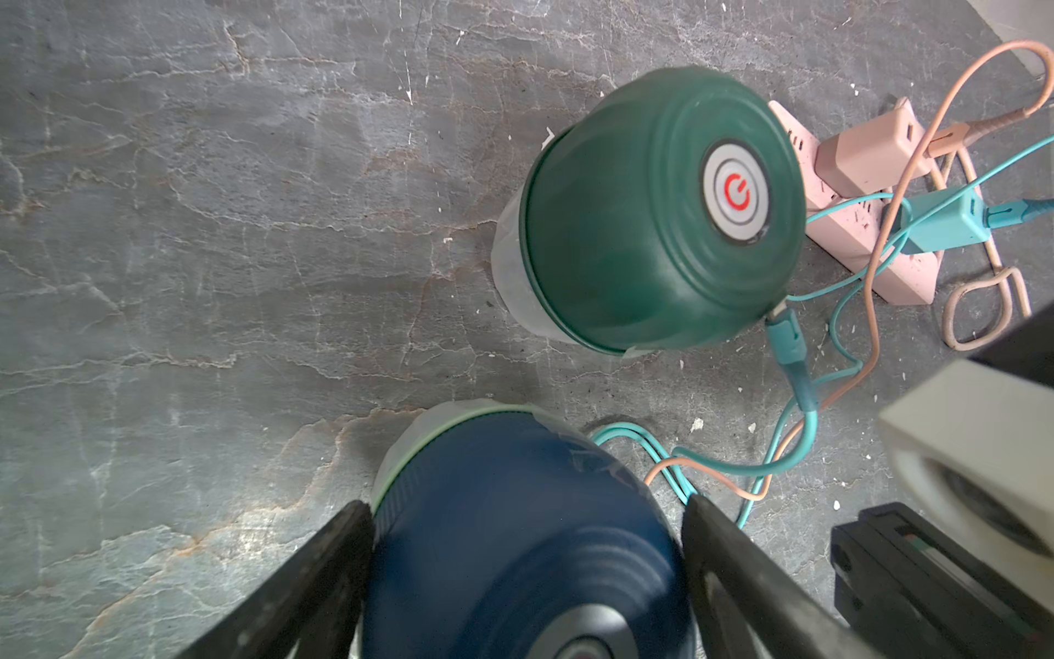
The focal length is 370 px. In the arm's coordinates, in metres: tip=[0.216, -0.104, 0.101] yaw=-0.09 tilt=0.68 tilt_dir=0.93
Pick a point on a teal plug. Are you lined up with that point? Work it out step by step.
Teal plug: at (953, 227)
Going straight down, the gripper lands at: (526, 523)
Gap right in the image ≈ 0.332 m
Gap up in the image ≈ 0.121 m
Image right, in the arm's axes = (cos(yaw), sin(yaw)) = (cos(-0.09), sin(-0.09)) = (0.996, -0.090)
Image up, in the arm's axes = (-sin(yaw), cos(yaw)) = (0.090, 0.996)
Move = gap right × image right + gap up × image up = 0.332 × (0.996, -0.090) + 0.121 × (0.090, 0.996) = (0.342, 0.091) m
Target = tip + move = (0.216, -0.104) + (0.342, 0.091) = (0.558, -0.013) m
Distance to move = √(0.342² + 0.091²) = 0.354 m
Lined up (within 0.02 m)? 0.354 ≥ 0.02, so no
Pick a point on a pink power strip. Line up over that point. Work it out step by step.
Pink power strip: at (843, 232)
Going straight down, the gripper lands at: (526, 523)
Gap right in the image ≈ 0.282 m
Gap up in the image ≈ 0.124 m
Image right, in the arm's axes = (cos(yaw), sin(yaw)) = (cos(-0.09), sin(-0.09)) = (0.996, -0.090)
Image up, in the arm's axes = (-sin(yaw), cos(yaw)) = (0.090, 0.996)
Move = gap right × image right + gap up × image up = 0.282 × (0.996, -0.090) + 0.124 × (0.090, 0.996) = (0.292, 0.098) m
Target = tip + move = (0.216, -0.104) + (0.292, 0.098) = (0.508, -0.006) m
Distance to move = √(0.292² + 0.098²) = 0.308 m
Lined up before moving (within 0.02 m)? 0.308 ≥ 0.02, so no
